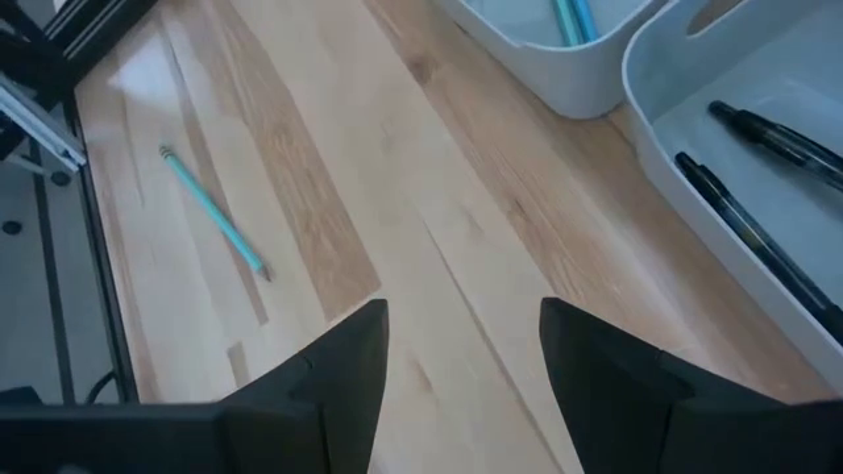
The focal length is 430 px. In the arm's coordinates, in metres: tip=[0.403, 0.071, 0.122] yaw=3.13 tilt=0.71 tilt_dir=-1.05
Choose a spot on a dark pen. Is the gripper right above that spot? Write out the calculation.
Dark pen: pixel (761, 244)
Where the gripper would land: (542, 328)
Error right in the picture ≈ 0.100 m
Error up in the picture ≈ 0.035 m
Picture right, in the arm's axes = (cos(yaw), sin(yaw)) = (cos(3.13), sin(3.13)) = (-1.000, 0.012)
Picture up, in the arm's axes = (-sin(yaw), cos(yaw)) = (-0.012, -1.000)
Move = error right * picture right + error up * picture up = 0.100 * (-1.000, 0.012) + 0.035 * (-0.012, -1.000) = (-0.100, -0.034) m
Target = tip + move = (0.403, 0.071) + (-0.100, -0.034) = (0.303, 0.037) m
Distance to move = sqrt((-0.100)^2 + (-0.034)^2) = 0.106 m
Lined up (within 0.02 m)? 0.106 >= 0.02, so no
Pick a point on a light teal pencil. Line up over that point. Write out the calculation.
Light teal pencil: pixel (171, 158)
Where the gripper would land: (542, 328)
Error right in the picture ≈ -0.307 m
Error up in the picture ≈ 0.148 m
Picture right, in the arm's axes = (cos(yaw), sin(yaw)) = (cos(3.13), sin(3.13)) = (-1.000, 0.012)
Picture up, in the arm's axes = (-sin(yaw), cos(yaw)) = (-0.012, -1.000)
Move = error right * picture right + error up * picture up = -0.307 * (-1.000, 0.012) + 0.148 * (-0.012, -1.000) = (0.305, -0.152) m
Target = tip + move = (0.403, 0.071) + (0.305, -0.152) = (0.708, -0.081) m
Distance to move = sqrt(0.305^2 + (-0.152)^2) = 0.341 m
Lined up to begin with (within 0.02 m)? 0.341 >= 0.02, so no
